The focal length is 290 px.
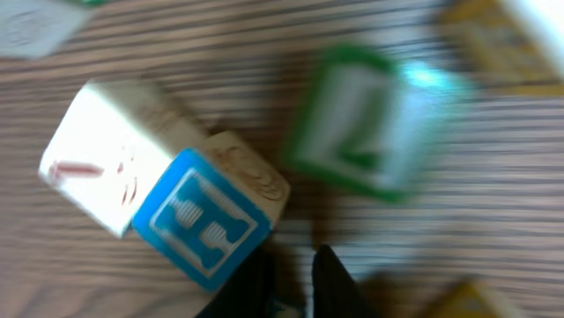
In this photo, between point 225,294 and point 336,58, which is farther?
point 336,58

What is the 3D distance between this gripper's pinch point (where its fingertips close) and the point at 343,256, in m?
0.025

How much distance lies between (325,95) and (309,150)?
1.9 cm

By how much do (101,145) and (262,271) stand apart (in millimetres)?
59

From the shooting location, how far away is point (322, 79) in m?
0.092

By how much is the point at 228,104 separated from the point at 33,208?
0.104 metres

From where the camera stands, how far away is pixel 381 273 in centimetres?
10.3

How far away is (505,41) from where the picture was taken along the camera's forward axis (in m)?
0.070

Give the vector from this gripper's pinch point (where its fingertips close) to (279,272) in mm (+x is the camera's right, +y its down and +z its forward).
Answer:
(0, 10, 15)

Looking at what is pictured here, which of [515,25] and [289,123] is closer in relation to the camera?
[515,25]

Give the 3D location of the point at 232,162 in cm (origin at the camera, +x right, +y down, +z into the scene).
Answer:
(-1.5, 0.1, 8.5)

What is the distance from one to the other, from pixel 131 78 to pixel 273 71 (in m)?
0.053

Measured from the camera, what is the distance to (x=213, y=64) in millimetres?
97

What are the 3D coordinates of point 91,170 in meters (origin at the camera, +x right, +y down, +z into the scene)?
(-0.058, 0.003, 0.085)

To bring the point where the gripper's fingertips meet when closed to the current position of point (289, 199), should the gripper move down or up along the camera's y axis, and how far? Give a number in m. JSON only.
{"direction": "up", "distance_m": 0.020}

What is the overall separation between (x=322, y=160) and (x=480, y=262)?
0.064 metres

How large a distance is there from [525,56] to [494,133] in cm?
2.6

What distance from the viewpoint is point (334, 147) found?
96 mm

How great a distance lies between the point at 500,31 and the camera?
2.73 inches

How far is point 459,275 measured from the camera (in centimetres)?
9.8

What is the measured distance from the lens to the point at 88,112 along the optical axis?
3.19 inches

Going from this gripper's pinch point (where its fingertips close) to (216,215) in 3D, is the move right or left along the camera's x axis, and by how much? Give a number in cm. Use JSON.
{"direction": "left", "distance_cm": 1.7}

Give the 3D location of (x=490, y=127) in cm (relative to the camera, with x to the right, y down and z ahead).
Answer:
(6.3, -1.0, 8.6)

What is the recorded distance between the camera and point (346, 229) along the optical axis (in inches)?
4.00

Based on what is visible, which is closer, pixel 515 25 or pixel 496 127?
pixel 515 25
